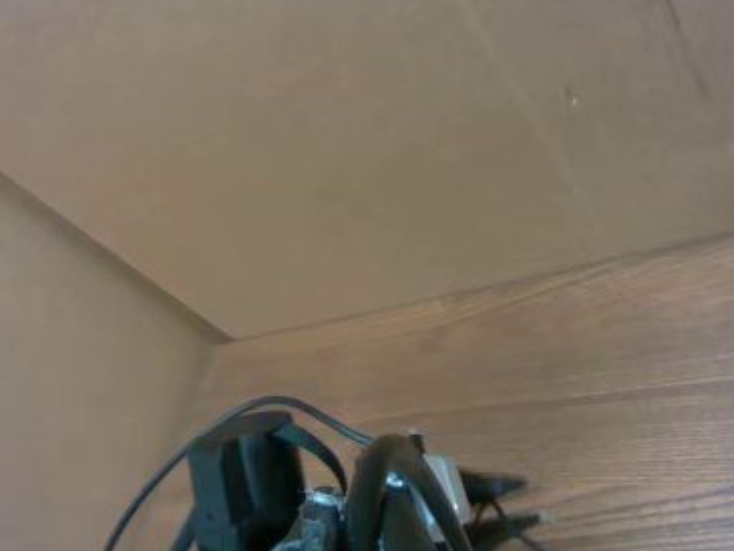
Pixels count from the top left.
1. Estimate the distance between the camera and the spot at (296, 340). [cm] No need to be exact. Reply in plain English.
103 cm from the camera.
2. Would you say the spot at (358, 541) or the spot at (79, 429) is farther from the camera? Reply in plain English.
The spot at (79, 429) is deeper.
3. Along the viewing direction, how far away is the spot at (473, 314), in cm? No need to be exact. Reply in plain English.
82 cm or so.
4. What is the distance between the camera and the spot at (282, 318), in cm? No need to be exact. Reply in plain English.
Close to 103 cm.
